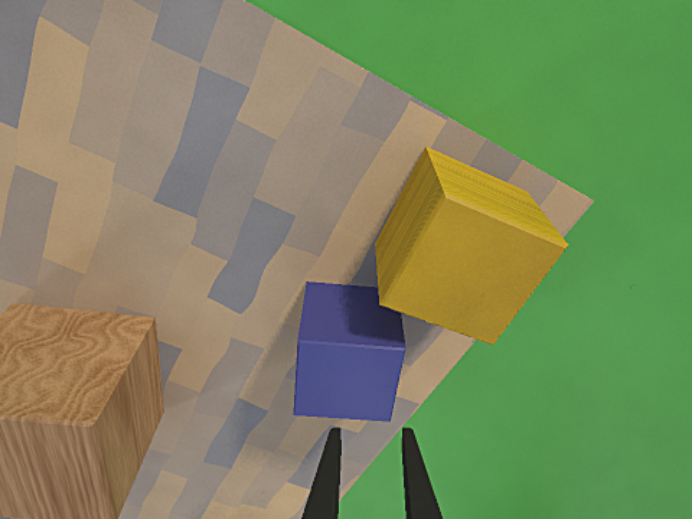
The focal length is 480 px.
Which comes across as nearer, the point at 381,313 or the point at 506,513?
the point at 381,313

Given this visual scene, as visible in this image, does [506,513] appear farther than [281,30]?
Yes

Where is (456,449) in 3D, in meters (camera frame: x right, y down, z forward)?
(0.057, 0.097, 0.246)

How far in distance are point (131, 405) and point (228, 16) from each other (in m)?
0.14

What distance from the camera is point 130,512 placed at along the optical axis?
0.904 feet

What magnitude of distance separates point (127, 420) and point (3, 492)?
4.5cm

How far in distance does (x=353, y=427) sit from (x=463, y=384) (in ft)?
0.19

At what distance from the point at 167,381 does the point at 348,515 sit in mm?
134

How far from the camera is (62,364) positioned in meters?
0.18

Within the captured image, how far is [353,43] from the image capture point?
14.9 cm

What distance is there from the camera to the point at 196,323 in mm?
206

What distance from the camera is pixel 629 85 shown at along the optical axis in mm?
153

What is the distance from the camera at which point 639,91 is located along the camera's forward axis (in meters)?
0.15

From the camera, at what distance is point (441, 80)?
6.06 inches

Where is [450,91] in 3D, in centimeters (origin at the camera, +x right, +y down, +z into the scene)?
(3.4, -5.4, 15.6)

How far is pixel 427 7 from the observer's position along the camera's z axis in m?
0.14

